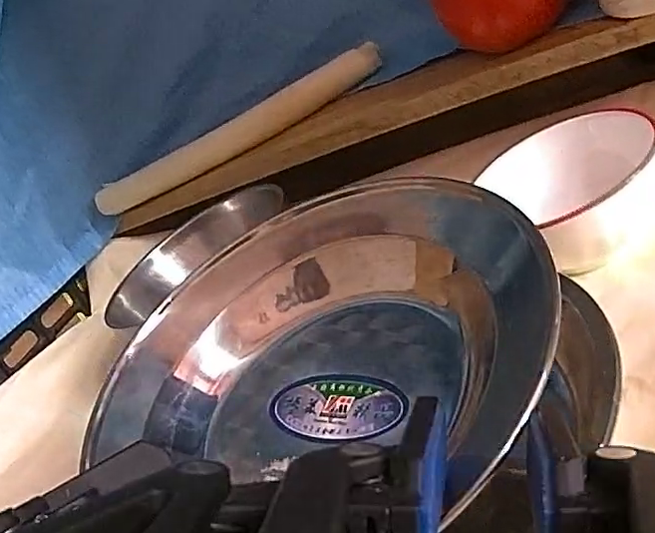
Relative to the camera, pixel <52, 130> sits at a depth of 51 cm.
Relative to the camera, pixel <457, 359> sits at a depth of 19 cm.
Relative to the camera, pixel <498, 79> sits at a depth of 34 cm.
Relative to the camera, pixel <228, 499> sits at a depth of 9 cm.
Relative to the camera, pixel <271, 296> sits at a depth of 23 cm.
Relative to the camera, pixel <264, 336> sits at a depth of 22 cm.
